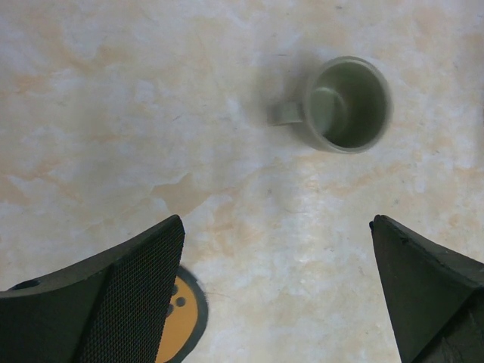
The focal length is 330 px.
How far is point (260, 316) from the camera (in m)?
0.272
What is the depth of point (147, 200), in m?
0.240
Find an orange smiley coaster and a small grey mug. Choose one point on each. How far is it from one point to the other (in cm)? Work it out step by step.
Orange smiley coaster: at (186, 321), depth ≈ 25.3 cm
Small grey mug: at (342, 113), depth ≈ 27.0 cm
Offset across the image ≈ 20.6 cm
Depth offset = 27.0 - 25.3 = 1.7 cm
Distance = √(offset across the image² + depth offset²) = √(20.6² + 1.7²) = 20.7 cm
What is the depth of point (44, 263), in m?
0.223
